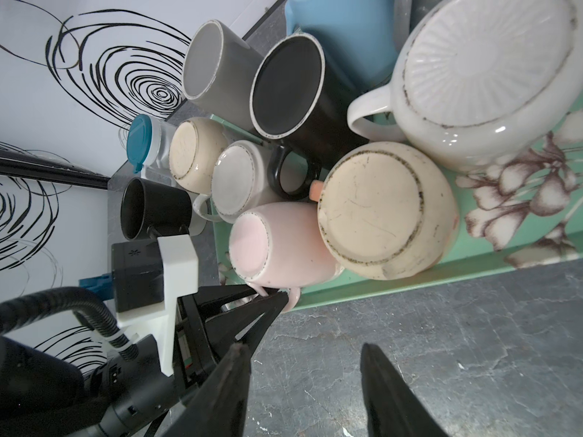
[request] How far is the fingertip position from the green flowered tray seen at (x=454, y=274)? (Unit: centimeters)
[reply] about 15.1 centimeters
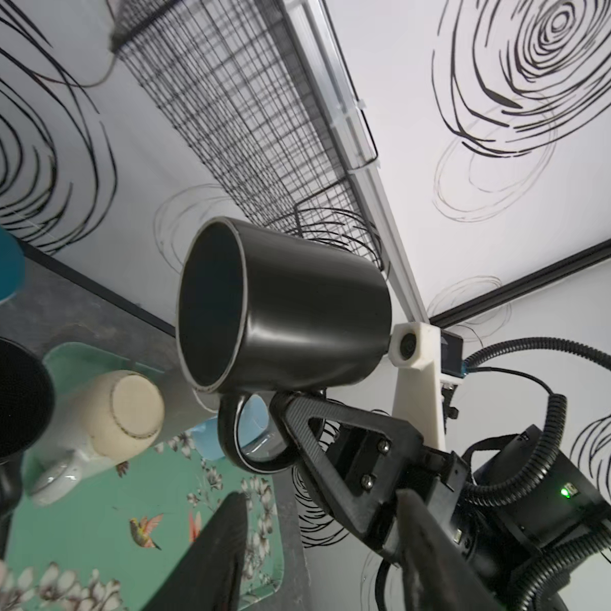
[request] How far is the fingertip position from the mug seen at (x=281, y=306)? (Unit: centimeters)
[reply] about 7.7 centimeters
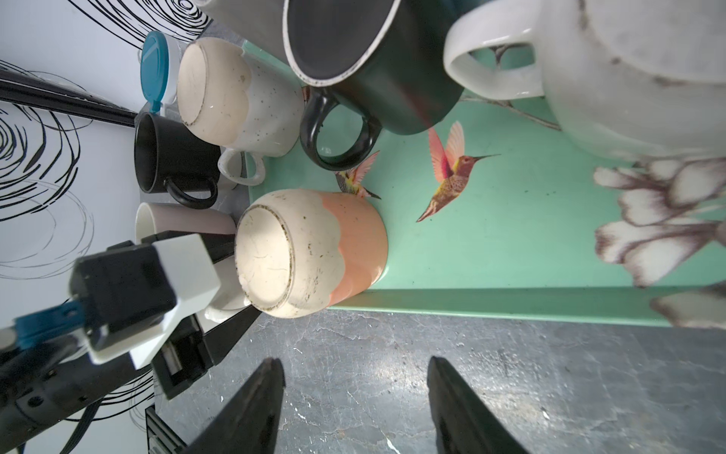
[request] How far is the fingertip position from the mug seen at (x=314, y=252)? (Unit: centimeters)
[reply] about 7.8 centimeters
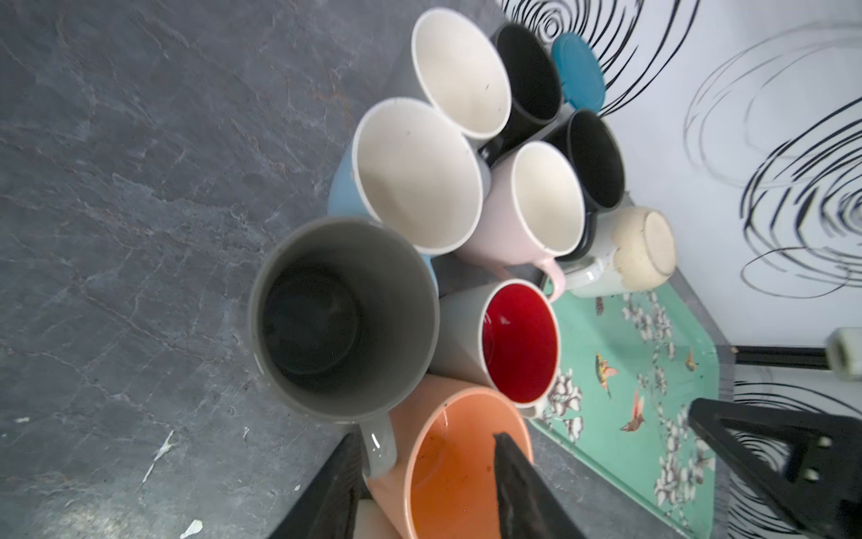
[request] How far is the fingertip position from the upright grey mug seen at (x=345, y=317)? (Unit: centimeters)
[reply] about 14.3 centimeters
